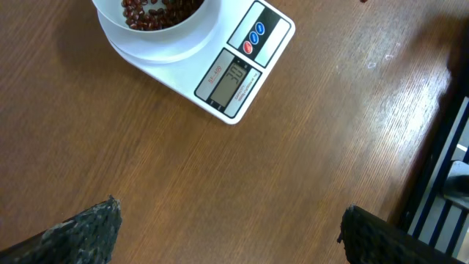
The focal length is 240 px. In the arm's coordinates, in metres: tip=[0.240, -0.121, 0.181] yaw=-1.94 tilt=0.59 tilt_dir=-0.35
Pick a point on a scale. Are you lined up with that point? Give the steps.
Scale: pixel (196, 71)
Spot straight below the gripper: (235, 182)
Error right in the picture ≈ -0.047 m
Error up in the picture ≈ 0.128 m
Picture right, in the arm's axes = (cos(yaw), sin(yaw)) = (cos(-1.94), sin(-1.94)) = (-0.361, -0.933)
Picture up, in the arm's axes = (-sin(yaw), cos(yaw)) = (0.933, -0.361)
Move = error right × picture right + error up × picture up = -0.047 × (-0.361, -0.933) + 0.128 × (0.933, -0.361) = (0.136, -0.002) m
Target = tip + move = (0.240, -0.121) + (0.136, -0.002) = (0.376, -0.123) m
Length of the move = √(0.136² + (-0.002)²) = 0.136 m
Lined up (within 0.02 m)? 0.136 ≥ 0.02, so no
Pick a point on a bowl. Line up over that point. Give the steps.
Bowl: pixel (160, 15)
Spot straight below the gripper: (235, 182)
Error right in the picture ≈ -0.087 m
Error up in the picture ≈ 0.185 m
Picture right, in the arm's axes = (cos(yaw), sin(yaw)) = (cos(-1.94), sin(-1.94)) = (-0.361, -0.933)
Picture up, in the arm's axes = (-sin(yaw), cos(yaw)) = (0.933, -0.361)
Move = error right × picture right + error up × picture up = -0.087 × (-0.361, -0.933) + 0.185 × (0.933, -0.361) = (0.204, 0.014) m
Target = tip + move = (0.240, -0.121) + (0.204, 0.014) = (0.444, -0.107) m
Length of the move = √(0.204² + 0.014²) = 0.204 m
Lined up before the move (within 0.02 m)? 0.204 ≥ 0.02, so no
